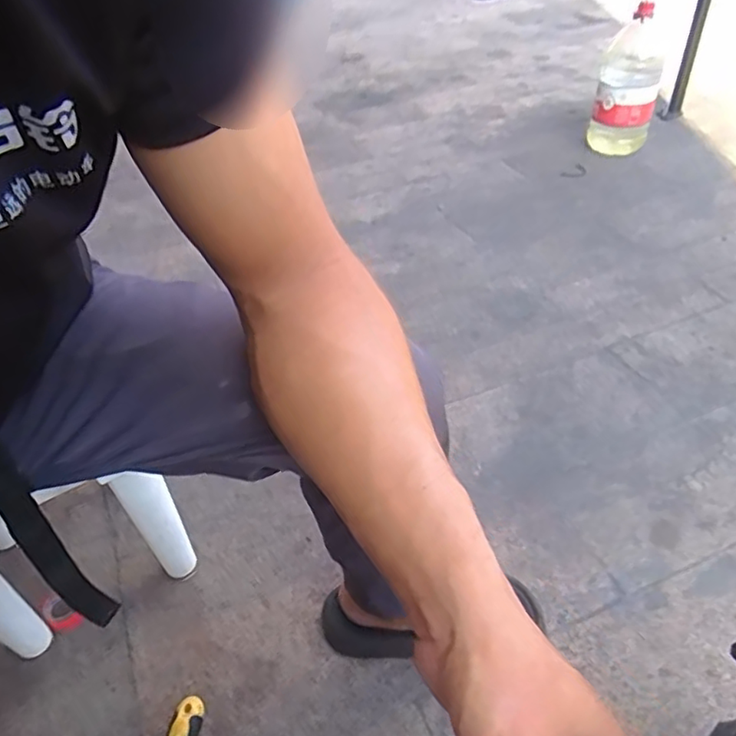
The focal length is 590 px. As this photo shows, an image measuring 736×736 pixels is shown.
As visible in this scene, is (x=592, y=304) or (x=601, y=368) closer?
(x=601, y=368)

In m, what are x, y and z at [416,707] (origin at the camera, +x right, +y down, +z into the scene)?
(0.054, 0.380, 0.636)

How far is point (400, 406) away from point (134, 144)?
17.2 cm

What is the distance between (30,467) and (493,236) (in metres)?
1.130

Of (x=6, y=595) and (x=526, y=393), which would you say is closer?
(x=6, y=595)

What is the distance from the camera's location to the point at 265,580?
764 millimetres

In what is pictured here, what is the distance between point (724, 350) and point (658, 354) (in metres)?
0.111

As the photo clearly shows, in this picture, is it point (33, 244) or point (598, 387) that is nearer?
point (33, 244)

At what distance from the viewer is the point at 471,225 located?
1.404 meters

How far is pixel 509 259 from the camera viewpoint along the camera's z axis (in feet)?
4.213

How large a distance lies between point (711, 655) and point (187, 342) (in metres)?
0.675

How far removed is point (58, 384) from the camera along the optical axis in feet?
1.478

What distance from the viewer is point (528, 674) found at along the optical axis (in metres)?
0.229

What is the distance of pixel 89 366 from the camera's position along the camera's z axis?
0.437 m

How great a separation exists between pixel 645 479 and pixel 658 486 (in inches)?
0.84

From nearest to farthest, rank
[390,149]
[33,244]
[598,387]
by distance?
1. [33,244]
2. [598,387]
3. [390,149]

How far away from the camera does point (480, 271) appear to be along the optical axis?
1252 millimetres

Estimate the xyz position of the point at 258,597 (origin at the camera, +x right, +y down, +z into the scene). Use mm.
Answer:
(-143, 298, 745)

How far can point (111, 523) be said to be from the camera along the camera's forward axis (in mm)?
849

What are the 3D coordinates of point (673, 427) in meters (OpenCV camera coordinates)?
(0.484, 0.095, 0.945)

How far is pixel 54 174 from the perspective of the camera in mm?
245

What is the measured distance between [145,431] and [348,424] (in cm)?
19.5

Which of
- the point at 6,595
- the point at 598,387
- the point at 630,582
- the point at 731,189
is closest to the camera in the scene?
the point at 6,595
